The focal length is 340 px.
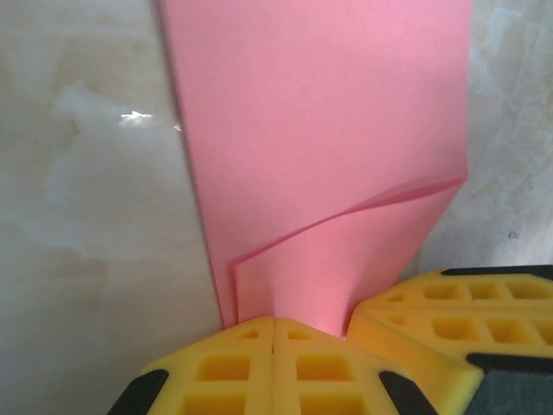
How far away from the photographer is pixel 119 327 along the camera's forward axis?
0.071 metres

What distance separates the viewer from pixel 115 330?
7.0cm

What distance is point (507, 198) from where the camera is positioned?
0.514ft

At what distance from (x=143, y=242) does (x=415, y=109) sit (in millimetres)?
87

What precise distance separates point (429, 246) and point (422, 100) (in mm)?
56

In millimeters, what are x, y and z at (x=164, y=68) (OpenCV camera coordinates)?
(-20, -26, 62)

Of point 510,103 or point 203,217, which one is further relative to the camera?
point 510,103

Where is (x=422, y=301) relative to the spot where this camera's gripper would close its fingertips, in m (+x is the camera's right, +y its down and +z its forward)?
(0.045, -0.007, 0.009)

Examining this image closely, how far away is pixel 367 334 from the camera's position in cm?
9.9

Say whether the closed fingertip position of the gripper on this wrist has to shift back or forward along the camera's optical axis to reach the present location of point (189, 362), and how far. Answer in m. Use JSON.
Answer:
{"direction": "back", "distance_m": 0.027}

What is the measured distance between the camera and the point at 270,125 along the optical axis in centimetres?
7.8

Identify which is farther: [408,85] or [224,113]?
[408,85]

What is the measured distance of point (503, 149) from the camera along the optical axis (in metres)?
0.142

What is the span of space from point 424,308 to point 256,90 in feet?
0.253

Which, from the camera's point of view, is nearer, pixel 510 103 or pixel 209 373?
pixel 209 373

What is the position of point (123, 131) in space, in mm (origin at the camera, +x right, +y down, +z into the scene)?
(-27, -14, 61)

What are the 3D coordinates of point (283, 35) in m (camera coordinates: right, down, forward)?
(0.003, -0.038, 0.073)

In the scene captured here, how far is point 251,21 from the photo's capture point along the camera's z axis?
0.069m

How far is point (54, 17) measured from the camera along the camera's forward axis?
0.052 metres

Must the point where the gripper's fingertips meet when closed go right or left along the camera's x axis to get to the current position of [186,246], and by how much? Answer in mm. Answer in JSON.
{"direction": "left", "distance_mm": 19}

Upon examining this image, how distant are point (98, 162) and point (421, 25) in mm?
93

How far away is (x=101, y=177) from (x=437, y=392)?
0.086 meters

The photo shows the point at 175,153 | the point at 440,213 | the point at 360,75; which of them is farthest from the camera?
the point at 440,213

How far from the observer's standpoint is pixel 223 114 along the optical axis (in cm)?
7.1

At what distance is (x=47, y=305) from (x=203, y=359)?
0.102 feet

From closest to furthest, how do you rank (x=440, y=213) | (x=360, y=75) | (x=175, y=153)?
(x=175, y=153) → (x=360, y=75) → (x=440, y=213)

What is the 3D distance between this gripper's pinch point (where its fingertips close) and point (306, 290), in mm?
15
